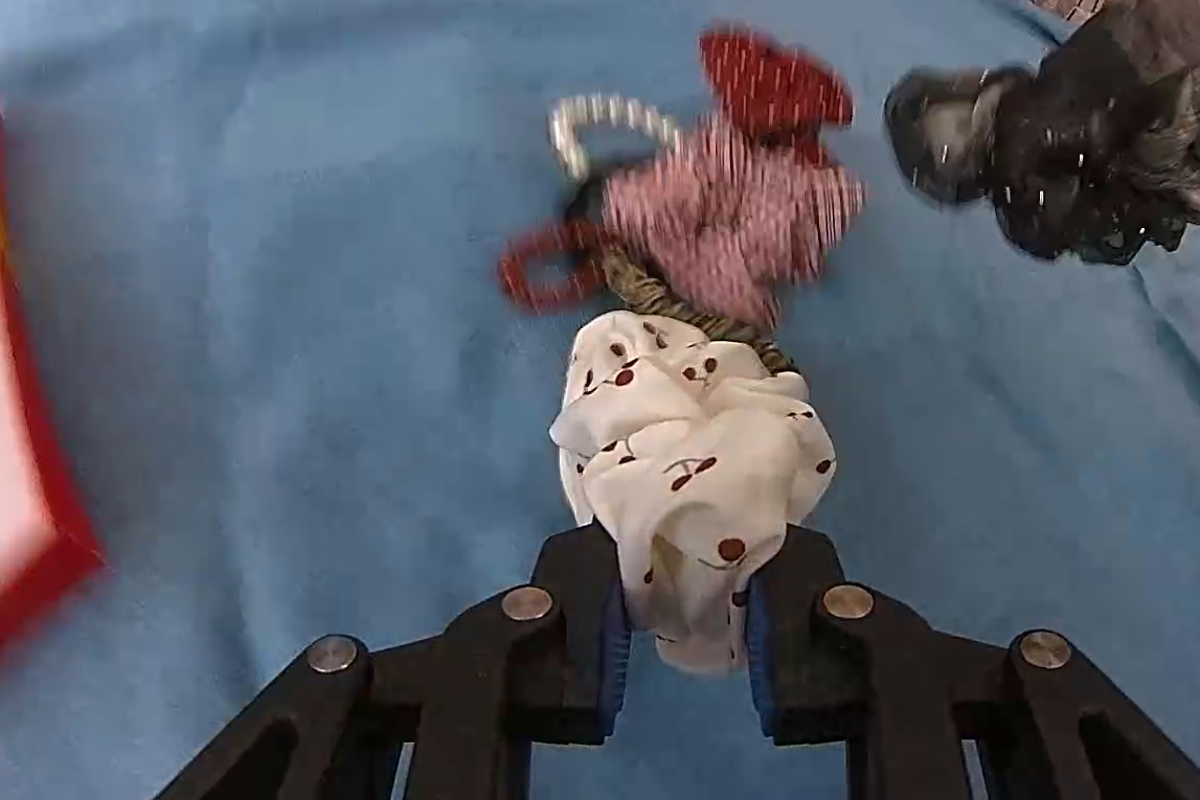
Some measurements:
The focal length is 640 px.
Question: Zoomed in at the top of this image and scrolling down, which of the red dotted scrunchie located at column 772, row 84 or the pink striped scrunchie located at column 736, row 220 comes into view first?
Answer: the red dotted scrunchie

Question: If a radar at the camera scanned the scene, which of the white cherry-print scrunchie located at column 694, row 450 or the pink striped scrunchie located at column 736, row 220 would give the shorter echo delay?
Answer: the white cherry-print scrunchie

